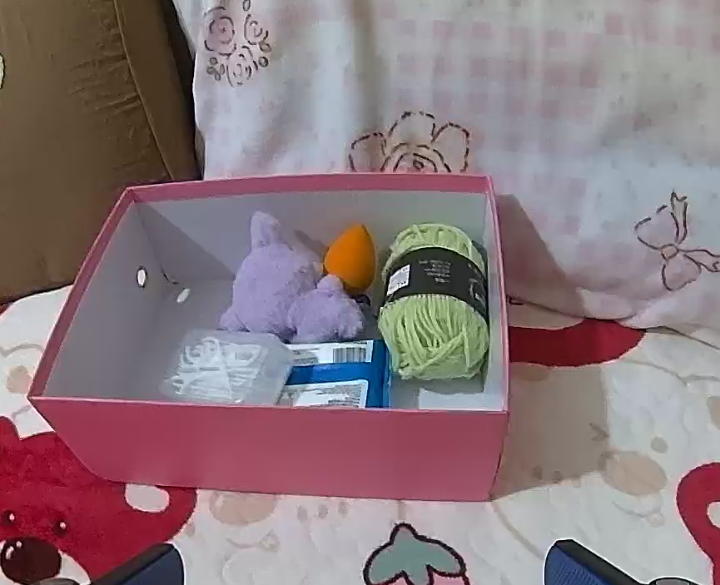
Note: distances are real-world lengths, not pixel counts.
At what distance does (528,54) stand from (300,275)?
0.748 ft

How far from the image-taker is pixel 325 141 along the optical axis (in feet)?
1.535

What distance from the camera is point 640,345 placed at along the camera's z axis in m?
0.448

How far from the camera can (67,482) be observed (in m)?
0.404

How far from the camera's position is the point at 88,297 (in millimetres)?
409

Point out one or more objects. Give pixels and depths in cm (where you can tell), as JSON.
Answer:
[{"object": "purple plush toy", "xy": [284, 292], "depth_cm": 44.0}, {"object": "clear packet", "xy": [225, 367]}, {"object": "pink cardboard box", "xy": [284, 450], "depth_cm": 34.2}]

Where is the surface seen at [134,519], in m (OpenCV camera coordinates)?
(-0.156, 0.150, 0.382)

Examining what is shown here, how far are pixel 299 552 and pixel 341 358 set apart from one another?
13.4cm

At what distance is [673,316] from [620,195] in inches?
4.09

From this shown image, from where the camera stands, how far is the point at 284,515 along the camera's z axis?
1.247ft

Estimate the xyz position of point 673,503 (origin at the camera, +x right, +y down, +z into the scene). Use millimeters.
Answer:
(208, 130, 353)

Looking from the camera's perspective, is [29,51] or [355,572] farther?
[29,51]

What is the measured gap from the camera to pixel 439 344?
39.5 cm

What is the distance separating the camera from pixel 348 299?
1.465 ft

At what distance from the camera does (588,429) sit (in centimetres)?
40.0

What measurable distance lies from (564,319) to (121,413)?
33.3 cm

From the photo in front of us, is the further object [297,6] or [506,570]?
[297,6]

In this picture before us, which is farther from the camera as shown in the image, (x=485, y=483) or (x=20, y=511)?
(x=20, y=511)
